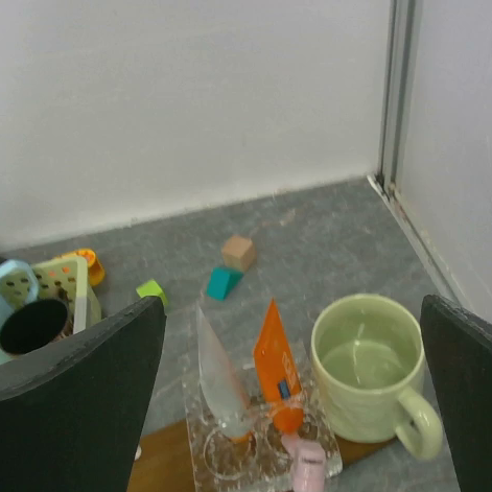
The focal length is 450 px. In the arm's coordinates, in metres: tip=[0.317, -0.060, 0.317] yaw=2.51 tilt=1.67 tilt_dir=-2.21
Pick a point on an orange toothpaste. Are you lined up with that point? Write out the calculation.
Orange toothpaste: pixel (275, 365)
Going straight down, the gripper lands at: (309, 441)
Gap right in the image ≈ -0.024 m
Gap up in the image ≈ 0.074 m
Image right, in the arm's axes = (cos(yaw), sin(yaw)) = (cos(2.51), sin(2.51)) = (-0.807, 0.590)
Image up, in the arm's axes = (-sin(yaw), cos(yaw)) = (-0.590, -0.807)
Move = gap right × image right + gap up × image up = -0.024 × (-0.807, 0.590) + 0.074 × (-0.590, -0.807) = (-0.024, -0.074) m
Goal = tip + move = (0.317, -0.060) + (-0.024, -0.074) = (0.293, -0.134) m
Length of the move = √((-0.024)² + (-0.074)²) = 0.078 m
Lined up (within 0.02 m)? 0.078 ≥ 0.02, so no
